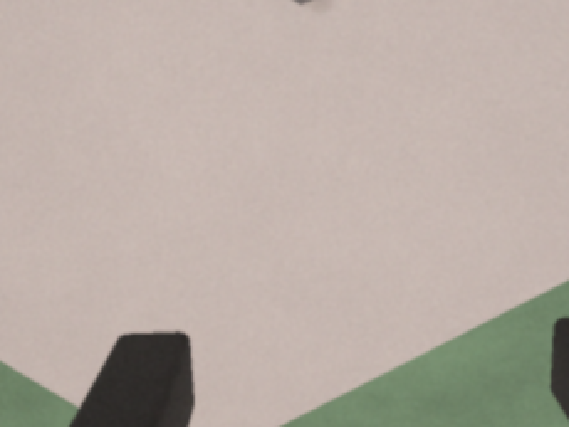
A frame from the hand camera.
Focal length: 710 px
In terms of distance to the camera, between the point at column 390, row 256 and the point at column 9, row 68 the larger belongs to the point at column 390, row 256.
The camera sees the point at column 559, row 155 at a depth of 297 mm.
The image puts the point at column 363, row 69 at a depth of 271 mm.
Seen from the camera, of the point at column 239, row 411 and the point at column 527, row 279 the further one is the point at column 239, row 411.
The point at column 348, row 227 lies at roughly 323 mm from the camera.
